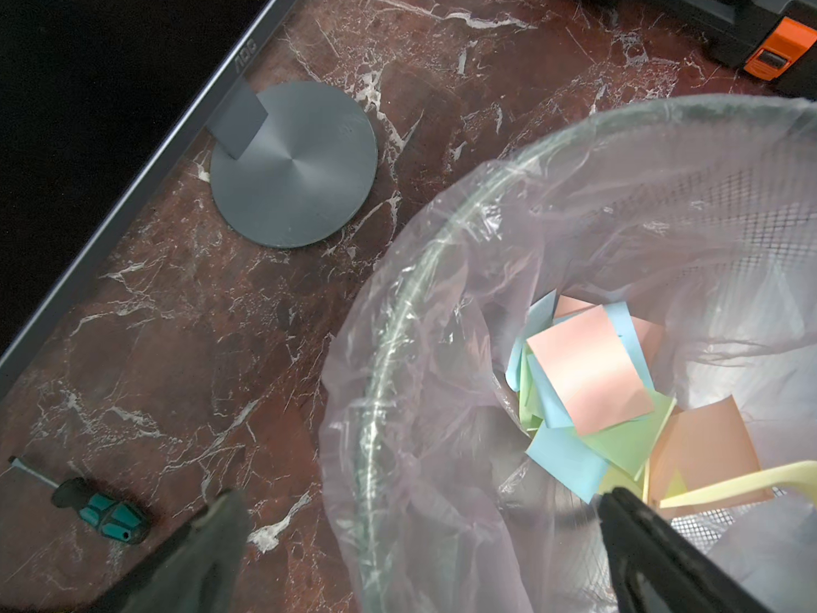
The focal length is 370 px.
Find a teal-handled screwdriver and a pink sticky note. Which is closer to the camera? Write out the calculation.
Teal-handled screwdriver: pixel (100, 513), depth ≈ 34.9 cm
Pink sticky note: pixel (589, 373), depth ≈ 26.1 cm
Comparison: 26.1 < 34.9
Answer: pink sticky note
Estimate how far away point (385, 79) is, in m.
0.458
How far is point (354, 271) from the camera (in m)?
0.410
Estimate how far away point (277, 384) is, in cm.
39.1
